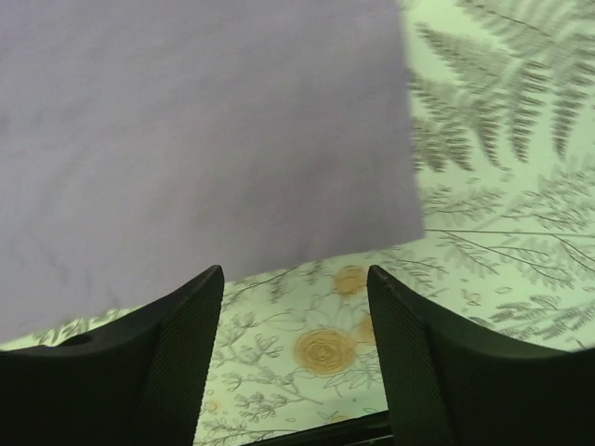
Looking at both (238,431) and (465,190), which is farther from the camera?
(238,431)

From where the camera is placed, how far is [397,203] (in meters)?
0.191

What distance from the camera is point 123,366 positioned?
6.7cm

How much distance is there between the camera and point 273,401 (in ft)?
0.840

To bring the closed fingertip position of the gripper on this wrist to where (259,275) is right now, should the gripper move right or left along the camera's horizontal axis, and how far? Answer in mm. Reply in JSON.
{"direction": "left", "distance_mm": 21}

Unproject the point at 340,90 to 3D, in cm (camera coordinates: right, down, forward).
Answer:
(2.0, -6.4, 17.0)

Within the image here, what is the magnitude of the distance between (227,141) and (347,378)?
0.559 ft

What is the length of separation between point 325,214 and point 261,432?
181 mm

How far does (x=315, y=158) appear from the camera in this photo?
0.603 feet

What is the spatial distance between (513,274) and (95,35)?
0.247 m

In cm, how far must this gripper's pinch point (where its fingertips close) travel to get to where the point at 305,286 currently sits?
6.8

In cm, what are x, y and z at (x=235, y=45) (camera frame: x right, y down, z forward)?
(-2.8, -8.2, 16.4)

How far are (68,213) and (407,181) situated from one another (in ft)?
0.614

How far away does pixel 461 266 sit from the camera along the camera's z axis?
0.670ft

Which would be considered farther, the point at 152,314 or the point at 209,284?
the point at 209,284

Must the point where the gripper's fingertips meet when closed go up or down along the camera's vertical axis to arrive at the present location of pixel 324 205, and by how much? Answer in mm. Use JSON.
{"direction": "up", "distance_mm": 30}

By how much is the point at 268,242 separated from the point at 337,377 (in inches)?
4.28

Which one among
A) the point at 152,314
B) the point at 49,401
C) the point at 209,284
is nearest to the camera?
the point at 49,401

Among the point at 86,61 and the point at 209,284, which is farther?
the point at 86,61

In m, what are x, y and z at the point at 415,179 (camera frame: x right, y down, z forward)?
(0.060, -0.024, 0.185)

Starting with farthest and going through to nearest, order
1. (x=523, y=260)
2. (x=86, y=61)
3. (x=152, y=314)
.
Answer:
(x=523, y=260) > (x=86, y=61) > (x=152, y=314)

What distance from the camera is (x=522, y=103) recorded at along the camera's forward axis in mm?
168

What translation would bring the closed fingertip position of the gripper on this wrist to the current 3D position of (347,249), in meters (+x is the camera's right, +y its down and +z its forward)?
(0.029, -0.007, 0.055)

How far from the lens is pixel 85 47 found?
0.169 meters

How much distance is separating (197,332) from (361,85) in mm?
128

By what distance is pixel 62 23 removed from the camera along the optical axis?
6.49 inches

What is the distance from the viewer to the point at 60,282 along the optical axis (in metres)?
0.224
